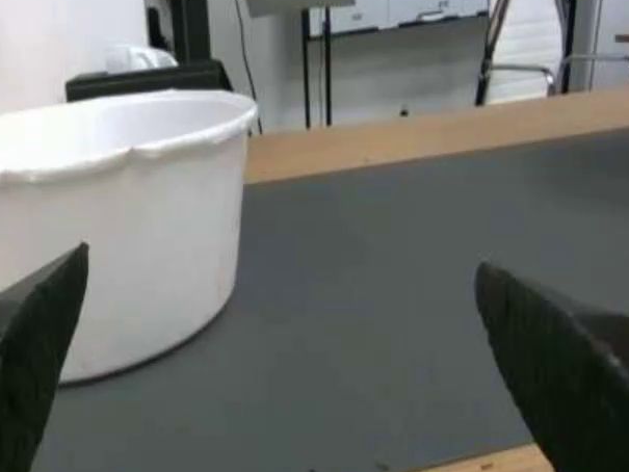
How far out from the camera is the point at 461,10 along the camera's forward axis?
313.0 centimetres

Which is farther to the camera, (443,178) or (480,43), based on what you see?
(480,43)

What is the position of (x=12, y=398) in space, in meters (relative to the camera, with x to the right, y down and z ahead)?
(-0.056, 0.023, 0.085)

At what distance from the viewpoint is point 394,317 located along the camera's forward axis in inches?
12.19

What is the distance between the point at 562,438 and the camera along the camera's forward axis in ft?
0.330

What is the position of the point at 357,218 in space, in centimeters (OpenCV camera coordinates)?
(3.5, -1.1, 45.7)

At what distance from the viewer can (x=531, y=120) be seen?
0.791 meters

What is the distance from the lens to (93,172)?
0.218 m

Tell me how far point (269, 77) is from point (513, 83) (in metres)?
1.309

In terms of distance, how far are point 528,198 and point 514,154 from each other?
148 mm

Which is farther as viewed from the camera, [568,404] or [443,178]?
[443,178]

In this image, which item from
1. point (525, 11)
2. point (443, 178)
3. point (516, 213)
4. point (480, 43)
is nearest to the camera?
point (516, 213)

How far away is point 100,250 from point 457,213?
319mm

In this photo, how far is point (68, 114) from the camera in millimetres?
395

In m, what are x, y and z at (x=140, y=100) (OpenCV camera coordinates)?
(-0.144, -0.084, 0.405)

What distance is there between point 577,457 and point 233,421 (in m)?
0.165

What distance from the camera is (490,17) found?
261.2 centimetres

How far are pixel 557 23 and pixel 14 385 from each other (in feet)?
10.297

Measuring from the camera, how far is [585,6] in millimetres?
3421

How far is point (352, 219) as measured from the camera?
1.484 ft

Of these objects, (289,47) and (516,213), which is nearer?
(516,213)

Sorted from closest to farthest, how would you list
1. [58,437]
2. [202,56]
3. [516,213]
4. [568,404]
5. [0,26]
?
[568,404]
[58,437]
[516,213]
[0,26]
[202,56]

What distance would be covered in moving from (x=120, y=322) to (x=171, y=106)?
186mm
